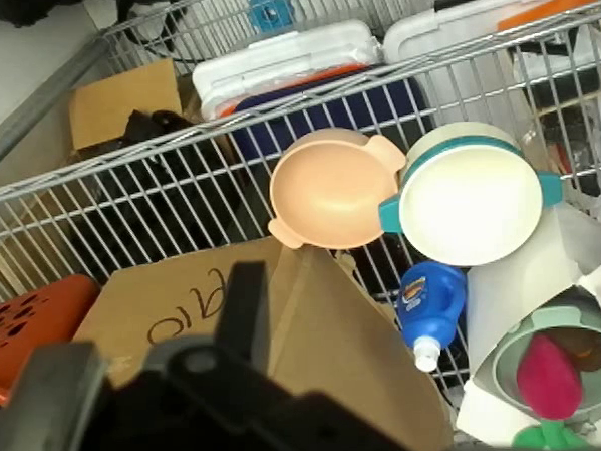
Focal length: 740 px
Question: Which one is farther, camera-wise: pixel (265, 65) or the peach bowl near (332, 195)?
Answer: pixel (265, 65)

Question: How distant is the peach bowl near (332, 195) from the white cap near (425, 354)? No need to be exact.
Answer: approx. 18 cm

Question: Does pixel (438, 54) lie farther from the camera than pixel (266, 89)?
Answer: no

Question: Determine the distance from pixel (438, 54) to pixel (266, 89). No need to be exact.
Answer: approx. 49 cm

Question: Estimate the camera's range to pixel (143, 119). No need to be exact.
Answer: approx. 116 cm

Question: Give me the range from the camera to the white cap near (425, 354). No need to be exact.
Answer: approx. 68 cm

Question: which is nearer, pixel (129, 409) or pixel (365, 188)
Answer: pixel (129, 409)

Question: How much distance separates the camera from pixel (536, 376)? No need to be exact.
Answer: approx. 66 cm

